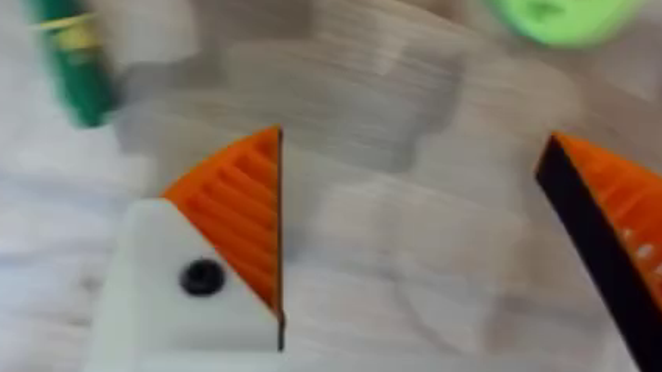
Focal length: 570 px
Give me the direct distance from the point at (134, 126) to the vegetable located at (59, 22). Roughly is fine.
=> 6cm
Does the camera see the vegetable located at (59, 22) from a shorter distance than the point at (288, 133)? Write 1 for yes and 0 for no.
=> 1
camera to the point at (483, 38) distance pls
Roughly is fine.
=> 33cm
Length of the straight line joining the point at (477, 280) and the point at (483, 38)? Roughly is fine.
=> 15cm
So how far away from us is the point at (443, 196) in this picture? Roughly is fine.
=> 35cm
